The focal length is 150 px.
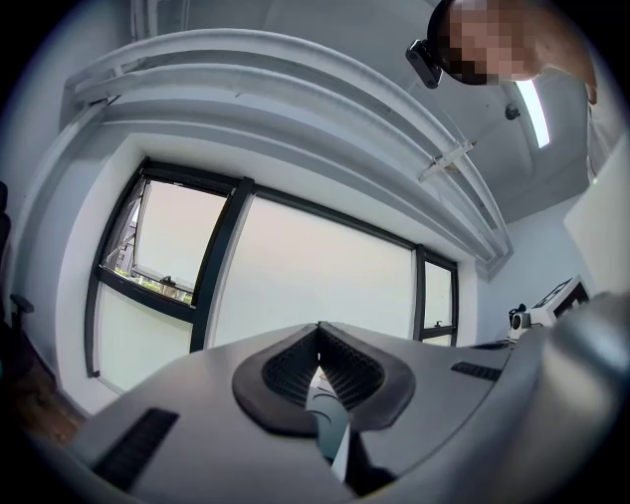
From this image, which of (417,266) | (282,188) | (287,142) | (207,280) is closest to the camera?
(207,280)

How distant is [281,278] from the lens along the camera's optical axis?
0.916 m

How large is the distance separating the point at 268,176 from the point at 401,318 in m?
1.537

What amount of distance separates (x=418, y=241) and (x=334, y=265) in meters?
0.938

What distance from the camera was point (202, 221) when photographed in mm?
835

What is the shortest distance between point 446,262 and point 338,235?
1.504 metres

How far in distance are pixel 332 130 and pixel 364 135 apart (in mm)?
183

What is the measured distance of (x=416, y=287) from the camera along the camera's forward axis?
1.275m

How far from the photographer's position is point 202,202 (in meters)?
0.845

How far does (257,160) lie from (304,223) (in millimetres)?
511

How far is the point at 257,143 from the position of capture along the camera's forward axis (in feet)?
2.342

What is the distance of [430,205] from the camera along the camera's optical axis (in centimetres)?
113.3

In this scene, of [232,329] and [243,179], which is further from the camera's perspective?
[243,179]

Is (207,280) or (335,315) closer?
(207,280)

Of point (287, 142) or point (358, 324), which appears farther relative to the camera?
point (358, 324)

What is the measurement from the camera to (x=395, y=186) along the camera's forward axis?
3.381 feet

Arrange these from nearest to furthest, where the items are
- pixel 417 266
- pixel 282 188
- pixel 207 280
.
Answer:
1. pixel 207 280
2. pixel 282 188
3. pixel 417 266

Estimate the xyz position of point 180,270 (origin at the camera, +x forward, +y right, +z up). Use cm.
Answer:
(73.3, -81.6, -11.3)

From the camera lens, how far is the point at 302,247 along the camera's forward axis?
3.325 ft

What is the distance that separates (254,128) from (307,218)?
69.3 cm

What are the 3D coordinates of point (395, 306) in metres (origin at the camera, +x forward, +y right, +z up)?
(1.169, 0.696, -0.471)

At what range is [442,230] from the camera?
1.187 metres

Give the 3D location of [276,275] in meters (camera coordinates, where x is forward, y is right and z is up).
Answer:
(0.910, -0.241, -0.145)
